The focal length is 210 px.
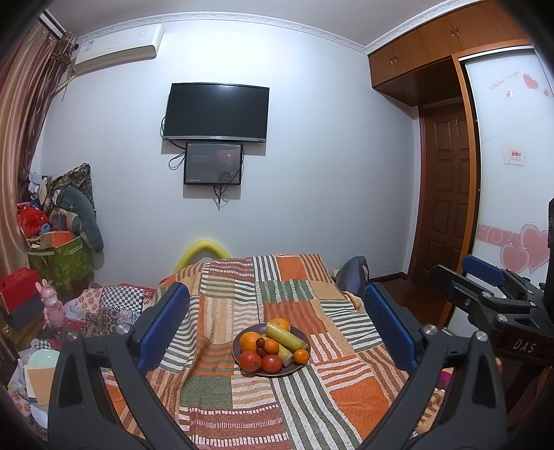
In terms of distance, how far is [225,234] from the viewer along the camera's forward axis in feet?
4.994

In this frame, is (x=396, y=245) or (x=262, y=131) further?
(x=396, y=245)

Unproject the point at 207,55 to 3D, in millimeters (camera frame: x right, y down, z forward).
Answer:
(-551, -1313, 1205)

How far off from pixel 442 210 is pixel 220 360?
2223 mm

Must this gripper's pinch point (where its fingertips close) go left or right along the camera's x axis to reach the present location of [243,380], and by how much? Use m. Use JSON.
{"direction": "left", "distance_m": 0.074}

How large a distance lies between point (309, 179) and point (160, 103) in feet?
4.263

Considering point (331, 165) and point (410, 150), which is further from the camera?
point (410, 150)

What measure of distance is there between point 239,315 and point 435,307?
1.905 metres

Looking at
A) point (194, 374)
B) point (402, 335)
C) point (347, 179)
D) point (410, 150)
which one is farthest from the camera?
point (410, 150)

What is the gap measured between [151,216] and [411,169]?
2.523 meters

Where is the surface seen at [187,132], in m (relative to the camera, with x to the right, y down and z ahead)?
(-0.603, -0.613, 1.243)

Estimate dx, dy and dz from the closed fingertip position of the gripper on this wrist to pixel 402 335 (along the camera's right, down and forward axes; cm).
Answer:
(5.5, 1.5, -5.8)

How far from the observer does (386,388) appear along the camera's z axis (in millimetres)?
302

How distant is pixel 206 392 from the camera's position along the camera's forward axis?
30.9cm

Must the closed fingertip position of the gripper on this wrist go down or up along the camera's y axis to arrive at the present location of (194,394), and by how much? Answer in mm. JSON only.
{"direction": "down", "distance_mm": 303}

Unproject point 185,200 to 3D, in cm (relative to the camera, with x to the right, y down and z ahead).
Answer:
(-65.0, -15.9, 139.5)

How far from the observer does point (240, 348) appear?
0.437m

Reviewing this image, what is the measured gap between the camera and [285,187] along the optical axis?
159.0 cm

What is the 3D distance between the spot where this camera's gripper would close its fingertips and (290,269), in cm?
76.4

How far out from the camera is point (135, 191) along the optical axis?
4.161 ft

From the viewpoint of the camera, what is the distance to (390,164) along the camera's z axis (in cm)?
185.5

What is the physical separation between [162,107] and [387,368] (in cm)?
181.1

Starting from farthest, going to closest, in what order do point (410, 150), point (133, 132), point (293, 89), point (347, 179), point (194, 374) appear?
point (410, 150) > point (347, 179) > point (293, 89) > point (133, 132) > point (194, 374)

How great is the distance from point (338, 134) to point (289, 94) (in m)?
0.529

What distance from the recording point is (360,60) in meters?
1.561

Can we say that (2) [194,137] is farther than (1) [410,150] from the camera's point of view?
No

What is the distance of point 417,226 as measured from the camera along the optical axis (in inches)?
77.89
